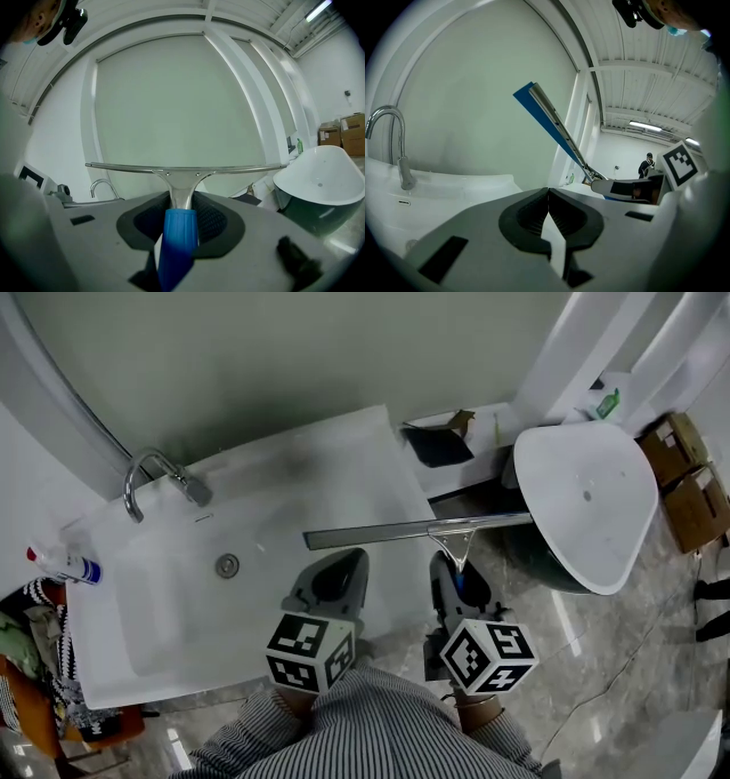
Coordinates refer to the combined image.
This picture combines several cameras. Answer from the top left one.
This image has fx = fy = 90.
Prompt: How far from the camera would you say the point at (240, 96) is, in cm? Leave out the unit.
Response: 80.3

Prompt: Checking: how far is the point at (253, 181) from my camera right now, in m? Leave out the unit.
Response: 0.800

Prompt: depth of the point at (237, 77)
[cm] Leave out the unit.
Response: 79.5

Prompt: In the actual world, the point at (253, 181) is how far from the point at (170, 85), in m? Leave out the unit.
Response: 1.293

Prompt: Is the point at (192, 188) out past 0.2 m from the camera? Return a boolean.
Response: False

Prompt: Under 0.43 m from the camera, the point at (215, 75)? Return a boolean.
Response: False

